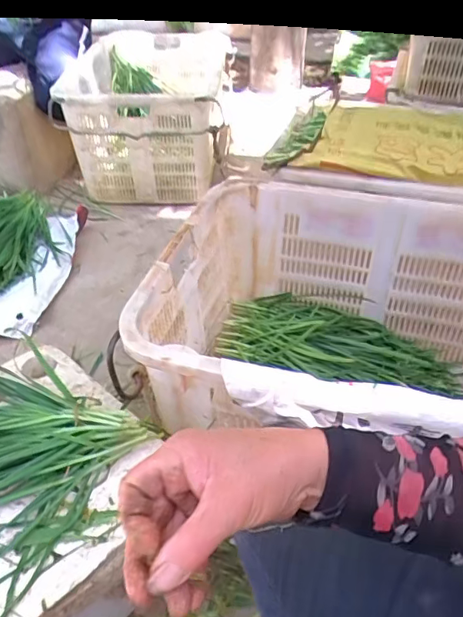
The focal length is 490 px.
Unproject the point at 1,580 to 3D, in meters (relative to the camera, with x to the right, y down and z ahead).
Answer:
(-0.246, 0.291, 0.524)

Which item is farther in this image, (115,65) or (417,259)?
(115,65)

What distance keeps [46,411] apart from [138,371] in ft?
0.440

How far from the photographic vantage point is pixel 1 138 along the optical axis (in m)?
1.352

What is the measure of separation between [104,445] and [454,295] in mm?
710

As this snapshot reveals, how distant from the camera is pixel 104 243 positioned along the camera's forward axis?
4.525 feet

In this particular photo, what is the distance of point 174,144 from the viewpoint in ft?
4.432

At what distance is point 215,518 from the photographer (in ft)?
0.889

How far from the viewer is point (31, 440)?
59.8cm

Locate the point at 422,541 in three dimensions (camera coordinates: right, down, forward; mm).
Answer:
(130, 158, 333)

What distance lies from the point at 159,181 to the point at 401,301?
80.0 cm

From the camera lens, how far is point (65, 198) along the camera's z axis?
4.961 feet

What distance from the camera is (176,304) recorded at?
77.7 cm

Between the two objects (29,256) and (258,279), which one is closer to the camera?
(258,279)

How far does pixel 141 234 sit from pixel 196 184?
219mm

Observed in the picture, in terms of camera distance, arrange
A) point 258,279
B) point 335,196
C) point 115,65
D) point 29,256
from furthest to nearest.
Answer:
1. point 115,65
2. point 29,256
3. point 258,279
4. point 335,196

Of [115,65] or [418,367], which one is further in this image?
[115,65]

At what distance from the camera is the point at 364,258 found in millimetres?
968

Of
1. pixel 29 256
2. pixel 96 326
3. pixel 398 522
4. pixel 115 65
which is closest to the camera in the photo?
pixel 398 522

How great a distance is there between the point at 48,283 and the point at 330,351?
0.703 m

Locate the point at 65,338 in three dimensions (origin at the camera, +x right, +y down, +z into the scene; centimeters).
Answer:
(-37.8, 6.7, 111.6)

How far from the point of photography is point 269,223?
937mm

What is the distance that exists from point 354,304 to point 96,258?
0.687 metres
